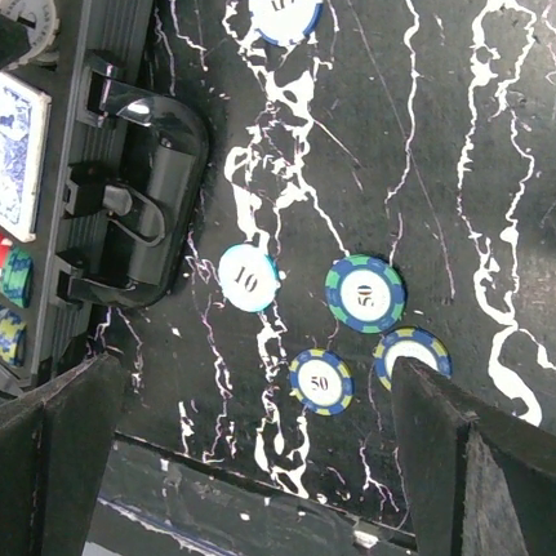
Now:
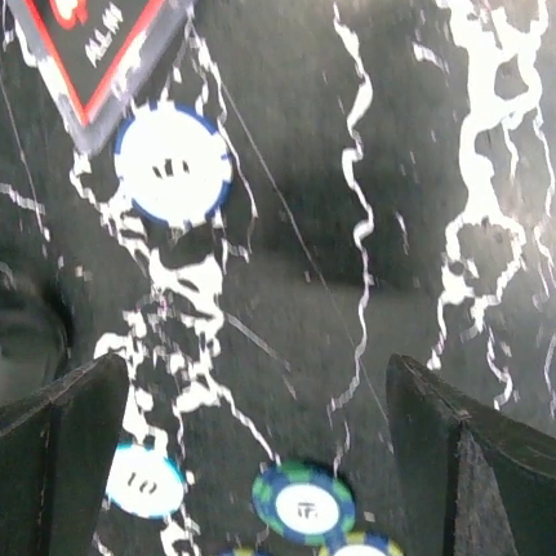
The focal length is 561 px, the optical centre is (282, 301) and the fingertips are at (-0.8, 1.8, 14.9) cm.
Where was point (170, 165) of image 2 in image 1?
out of view
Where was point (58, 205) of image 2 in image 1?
[214, 45]
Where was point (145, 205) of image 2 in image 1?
[266, 32]
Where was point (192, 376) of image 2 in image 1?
[289, 175]
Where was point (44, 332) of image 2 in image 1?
[194, 132]
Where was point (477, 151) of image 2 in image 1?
out of view
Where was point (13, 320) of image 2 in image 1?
[178, 116]
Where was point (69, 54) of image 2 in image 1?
out of view
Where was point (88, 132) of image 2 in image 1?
out of view
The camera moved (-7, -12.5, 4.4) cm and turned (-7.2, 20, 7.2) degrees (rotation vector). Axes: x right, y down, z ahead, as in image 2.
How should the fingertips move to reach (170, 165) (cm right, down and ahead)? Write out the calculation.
Same point in image 1: out of view, so can't triangulate
Estimated depth ≈ 18.3 cm
Right of the camera = (x − centre x) × depth / focal length = (170 − 282) × 18.3 / 561 = -3.7 cm
Down from the camera = (y − centre y) × depth / focal length = (165 − 301) × 18.3 / 561 = -4.4 cm
Offset = (right, down, depth) − fingertips = (-3.7, -4.4, 18.3) − (-0.8, 1.8, 14.9) = (-2.9, -6.2, 3.4) cm
Between the fingers? no
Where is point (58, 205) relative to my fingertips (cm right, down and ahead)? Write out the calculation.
Same point in image 1: (214, 45)
Lens distortion: small
With the camera's turn undone = (214, 45) rotated by (7.2, -20, -7.2) degrees = (-62, -61)
Parallax in y = -61 − 205 = -266 px
Pixels from centre = -61 − 301 = -362 px
Depth = (focal length × move down − pixels from centre × move ahead) / parallax = (561 × (-12.5) − (-362) × 4.4) / (-266) = (-7012.5 − (-1592.8)) / (-266) = -5419.7 / (-266) = 20.4 cm
Right of the camera = (x − centre x) × depth / focal length = (58 − 282) × 20.4 / 561 = -8.1 cm
Down from the camera = (y − centre y) × depth / focal length = (205 − 301) × 20.4 / 561 = -3.5 cm
Offset = (right, down, depth) − fingertips = (-8.1, -3.5, 20.4) − (-0.8, 1.8, 14.9) = (-7.3, -5.3, 5.5) cm
Between the fingers? no
